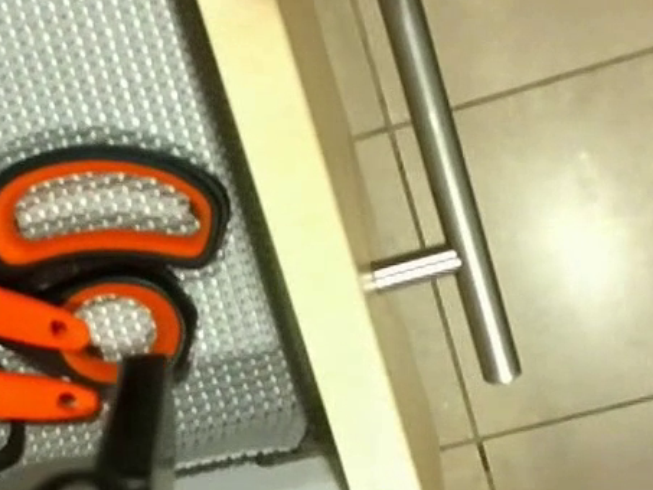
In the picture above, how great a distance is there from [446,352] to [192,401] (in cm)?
79.9

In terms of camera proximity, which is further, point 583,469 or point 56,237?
point 583,469

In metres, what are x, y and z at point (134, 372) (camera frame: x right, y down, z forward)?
(-0.027, 0.018, 0.145)

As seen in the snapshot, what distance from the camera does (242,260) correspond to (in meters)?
0.370

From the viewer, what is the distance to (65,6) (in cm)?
35.6

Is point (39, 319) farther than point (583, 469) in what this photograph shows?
No

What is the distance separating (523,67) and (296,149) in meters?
0.872

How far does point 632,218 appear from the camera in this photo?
111.9cm

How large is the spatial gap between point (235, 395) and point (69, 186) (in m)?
0.096

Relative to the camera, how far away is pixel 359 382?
269 millimetres

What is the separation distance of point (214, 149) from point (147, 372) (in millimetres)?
227

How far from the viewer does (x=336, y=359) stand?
0.881 feet

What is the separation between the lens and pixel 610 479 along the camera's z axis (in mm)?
1188

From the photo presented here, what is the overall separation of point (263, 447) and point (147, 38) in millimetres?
147

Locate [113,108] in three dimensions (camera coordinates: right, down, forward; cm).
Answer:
(-7.4, -4.7, 36.5)

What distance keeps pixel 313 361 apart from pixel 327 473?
77 millimetres

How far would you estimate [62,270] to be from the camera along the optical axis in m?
0.368

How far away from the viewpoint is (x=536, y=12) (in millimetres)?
1076

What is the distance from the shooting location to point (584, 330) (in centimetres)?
115.0

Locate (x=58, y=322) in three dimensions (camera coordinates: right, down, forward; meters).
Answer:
(-0.092, 0.027, 0.357)
